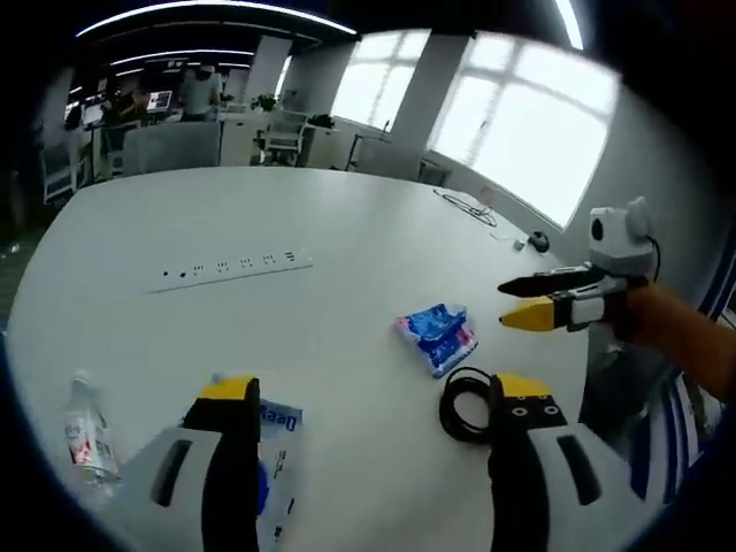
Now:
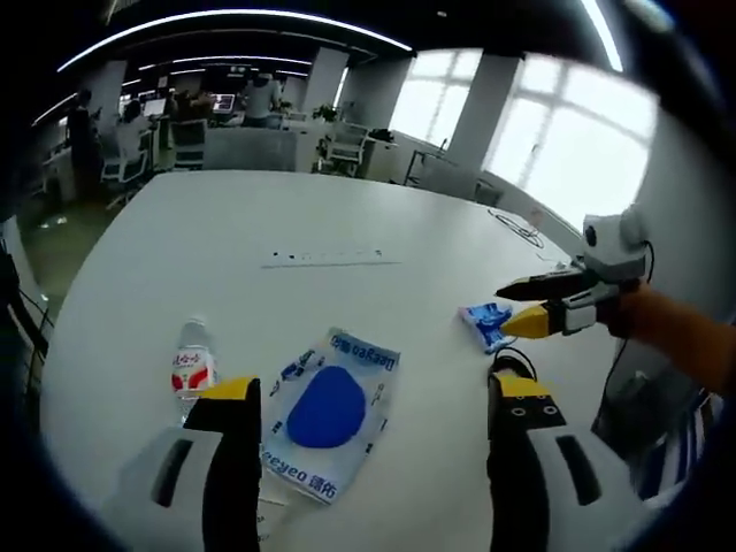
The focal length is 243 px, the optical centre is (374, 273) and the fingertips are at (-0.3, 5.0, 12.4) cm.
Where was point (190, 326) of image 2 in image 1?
[76, 383]
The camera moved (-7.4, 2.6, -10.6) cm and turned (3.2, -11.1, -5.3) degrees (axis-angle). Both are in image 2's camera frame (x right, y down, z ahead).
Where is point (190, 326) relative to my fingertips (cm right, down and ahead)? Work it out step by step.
Same point in image 1: (76, 383)
Lens distortion: too large to triangulate
Depth ≈ 22.0 cm
Right of the camera ≈ -21.8 cm
Down from the camera ≈ 6.2 cm
From the fingertips = (right, down, depth) − fingertips = (-21.8, 6.2, 22.0) − (-0.3, 5.0, 12.4) = (-21.5, 1.2, 9.6) cm
Between the fingers? no
